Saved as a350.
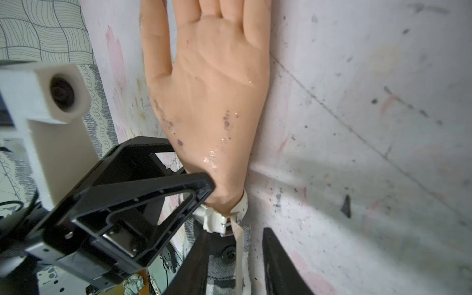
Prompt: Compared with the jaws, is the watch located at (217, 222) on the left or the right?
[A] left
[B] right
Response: A

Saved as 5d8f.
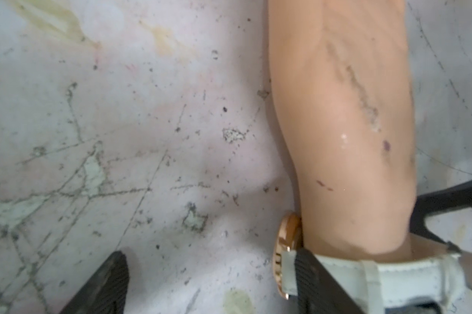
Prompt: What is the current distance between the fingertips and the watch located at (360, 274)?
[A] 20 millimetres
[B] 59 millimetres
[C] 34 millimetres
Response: B

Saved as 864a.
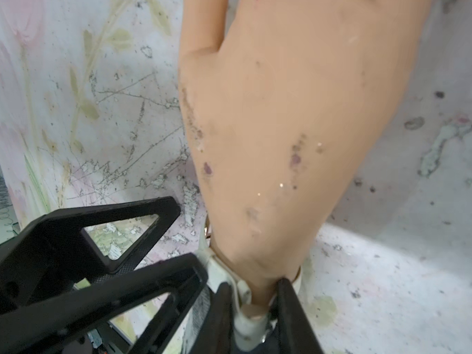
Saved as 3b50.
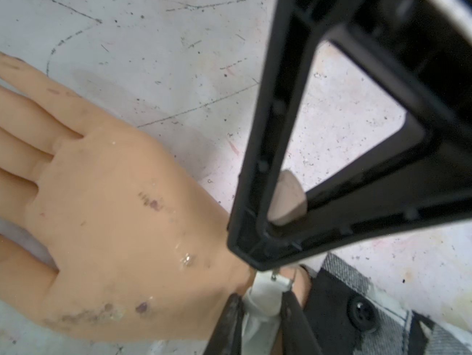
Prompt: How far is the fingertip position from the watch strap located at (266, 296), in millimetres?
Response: 7 millimetres

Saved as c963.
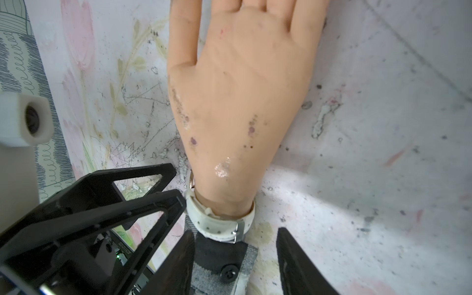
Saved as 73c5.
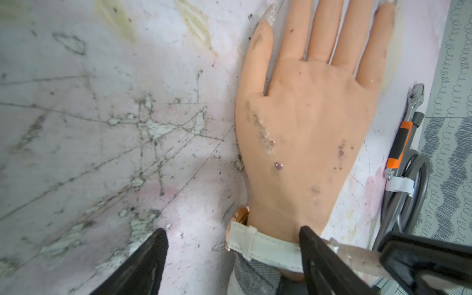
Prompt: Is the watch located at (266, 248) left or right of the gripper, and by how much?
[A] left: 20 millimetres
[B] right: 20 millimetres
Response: B

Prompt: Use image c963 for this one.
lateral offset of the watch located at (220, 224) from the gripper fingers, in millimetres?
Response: left: 10 millimetres

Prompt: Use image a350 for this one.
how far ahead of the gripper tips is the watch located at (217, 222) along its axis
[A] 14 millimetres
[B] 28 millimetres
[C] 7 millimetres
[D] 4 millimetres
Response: B

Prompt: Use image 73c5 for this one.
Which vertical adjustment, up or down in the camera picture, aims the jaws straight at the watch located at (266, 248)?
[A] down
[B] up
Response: A

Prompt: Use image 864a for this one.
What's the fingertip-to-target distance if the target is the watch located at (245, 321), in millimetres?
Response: 10 millimetres

